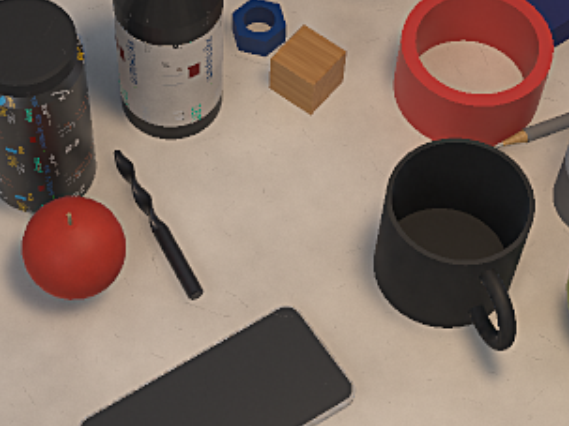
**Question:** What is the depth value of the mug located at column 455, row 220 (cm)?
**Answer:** 99.5

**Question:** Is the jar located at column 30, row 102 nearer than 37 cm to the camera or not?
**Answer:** no

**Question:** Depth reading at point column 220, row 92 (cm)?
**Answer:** 102.0

